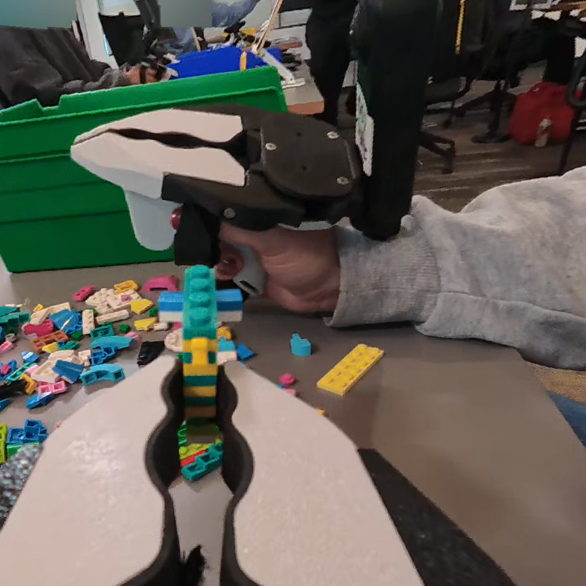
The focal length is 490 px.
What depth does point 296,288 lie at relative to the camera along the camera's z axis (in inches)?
12.72

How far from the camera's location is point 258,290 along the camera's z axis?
0.34 metres

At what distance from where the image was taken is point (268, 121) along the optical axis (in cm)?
30.3

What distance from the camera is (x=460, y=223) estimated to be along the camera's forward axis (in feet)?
1.06

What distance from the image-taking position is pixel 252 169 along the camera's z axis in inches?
10.87

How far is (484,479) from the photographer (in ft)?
0.72

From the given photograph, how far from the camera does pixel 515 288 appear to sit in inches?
12.43

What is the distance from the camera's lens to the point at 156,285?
40.7cm

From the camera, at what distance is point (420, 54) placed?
9.67 inches
